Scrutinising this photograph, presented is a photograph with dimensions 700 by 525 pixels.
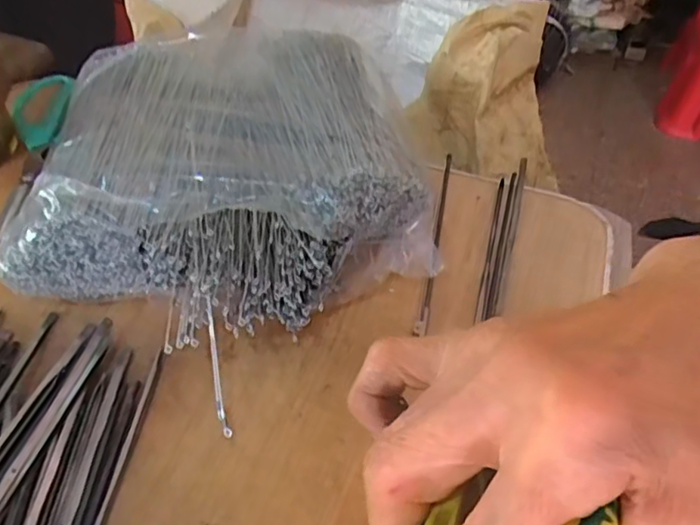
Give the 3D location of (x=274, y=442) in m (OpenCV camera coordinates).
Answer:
(-0.035, 0.085, 0.275)

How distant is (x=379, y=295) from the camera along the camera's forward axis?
1.105 ft

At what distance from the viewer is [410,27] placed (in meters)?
0.50

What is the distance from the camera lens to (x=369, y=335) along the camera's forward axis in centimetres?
31.9

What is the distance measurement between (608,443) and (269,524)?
163 mm

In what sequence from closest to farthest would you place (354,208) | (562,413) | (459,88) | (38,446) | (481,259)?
(562,413) < (38,446) < (354,208) < (481,259) < (459,88)

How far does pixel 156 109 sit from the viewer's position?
1.153 ft

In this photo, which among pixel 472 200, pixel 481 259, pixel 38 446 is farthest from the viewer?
pixel 472 200

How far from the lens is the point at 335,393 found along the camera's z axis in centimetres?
29.4

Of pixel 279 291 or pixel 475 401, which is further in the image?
pixel 279 291

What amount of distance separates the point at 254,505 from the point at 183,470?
0.04 m

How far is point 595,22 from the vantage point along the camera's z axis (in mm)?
1773

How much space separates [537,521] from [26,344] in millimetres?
276

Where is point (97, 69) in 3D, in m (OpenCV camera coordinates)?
(-0.165, -0.127, 0.387)

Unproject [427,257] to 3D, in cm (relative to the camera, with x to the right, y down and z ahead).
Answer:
(4.3, -0.2, 32.3)

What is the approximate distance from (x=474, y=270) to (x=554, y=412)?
21.1 centimetres

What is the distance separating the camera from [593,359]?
0.15 metres

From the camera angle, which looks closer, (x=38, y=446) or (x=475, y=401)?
(x=475, y=401)

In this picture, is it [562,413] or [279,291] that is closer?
[562,413]

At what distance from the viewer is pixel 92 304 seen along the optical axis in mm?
325

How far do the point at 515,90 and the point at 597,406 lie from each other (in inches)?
14.03

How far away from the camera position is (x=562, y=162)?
1.44 meters

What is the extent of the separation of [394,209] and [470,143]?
0.16 m
